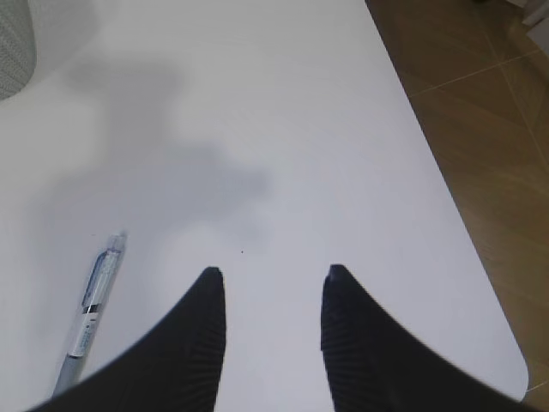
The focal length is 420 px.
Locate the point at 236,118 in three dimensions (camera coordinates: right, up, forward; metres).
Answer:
(-0.035, 0.063, 0.371)

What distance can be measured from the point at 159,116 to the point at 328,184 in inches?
6.27

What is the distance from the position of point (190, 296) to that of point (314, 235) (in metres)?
0.267

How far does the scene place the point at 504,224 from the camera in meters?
1.072

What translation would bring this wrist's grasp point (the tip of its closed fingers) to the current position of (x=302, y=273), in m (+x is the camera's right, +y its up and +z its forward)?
(0.023, -0.045, 0.233)

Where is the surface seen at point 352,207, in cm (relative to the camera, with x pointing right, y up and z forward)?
(6.7, -1.5, 36.6)

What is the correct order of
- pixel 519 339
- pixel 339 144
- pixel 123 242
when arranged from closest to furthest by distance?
pixel 123 242 < pixel 339 144 < pixel 519 339

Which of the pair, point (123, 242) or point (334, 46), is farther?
point (334, 46)

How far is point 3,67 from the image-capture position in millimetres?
312

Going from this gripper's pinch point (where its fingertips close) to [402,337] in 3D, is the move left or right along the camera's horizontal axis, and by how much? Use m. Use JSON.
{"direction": "right", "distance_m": 0.025}

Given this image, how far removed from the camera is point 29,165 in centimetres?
35.2

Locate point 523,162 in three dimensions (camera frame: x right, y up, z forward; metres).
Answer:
(0.641, 0.071, 1.100)

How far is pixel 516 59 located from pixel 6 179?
121.9 cm

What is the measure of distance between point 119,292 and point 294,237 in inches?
5.86

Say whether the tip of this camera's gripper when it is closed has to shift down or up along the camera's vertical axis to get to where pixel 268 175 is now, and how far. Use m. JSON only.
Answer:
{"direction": "up", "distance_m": 0.038}

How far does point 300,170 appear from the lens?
0.368m

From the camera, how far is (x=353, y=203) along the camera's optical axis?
1.202 feet

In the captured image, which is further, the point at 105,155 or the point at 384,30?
the point at 384,30

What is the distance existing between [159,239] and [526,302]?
102.1 cm

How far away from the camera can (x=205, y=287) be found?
0.102m

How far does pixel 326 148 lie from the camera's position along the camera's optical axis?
37.2cm

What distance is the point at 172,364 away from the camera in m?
0.072

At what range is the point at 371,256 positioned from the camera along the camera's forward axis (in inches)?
14.20

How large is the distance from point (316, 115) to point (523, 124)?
3.162ft

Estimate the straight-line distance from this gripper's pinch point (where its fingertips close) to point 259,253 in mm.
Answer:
235

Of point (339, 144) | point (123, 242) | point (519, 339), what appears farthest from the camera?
point (519, 339)

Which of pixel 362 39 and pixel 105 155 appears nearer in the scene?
pixel 105 155
